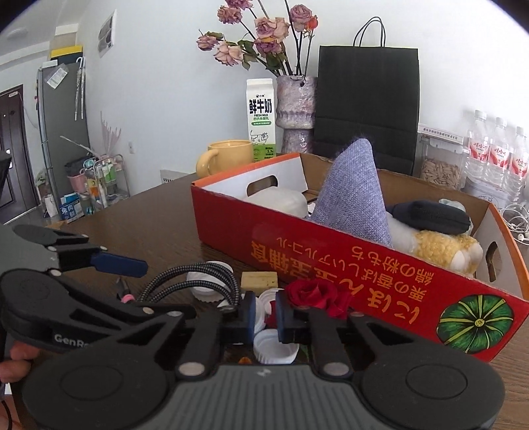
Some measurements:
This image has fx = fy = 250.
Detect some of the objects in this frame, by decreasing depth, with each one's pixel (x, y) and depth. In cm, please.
1. milk carton: [261, 109]; 57.1 cm
2. flower vase: [296, 108]; 55.8 cm
3. yellow mug: [223, 155]; 44.9 cm
4. black paper bag: [372, 94]; 44.2 cm
5. clear plastic food container: [444, 162]; 40.4 cm
6. red cardboard box: [212, 227]; 25.3 cm
7. small wooden block: [257, 282]; 20.6 cm
8. white plastic bottle cap: [204, 294]; 20.1 cm
9. grey fabric cone: [350, 200]; 19.8 cm
10. white plastic bottle cap: [268, 296]; 19.1 cm
11. red rose: [320, 293]; 16.1 cm
12. white plastic bottle cap: [268, 349]; 14.9 cm

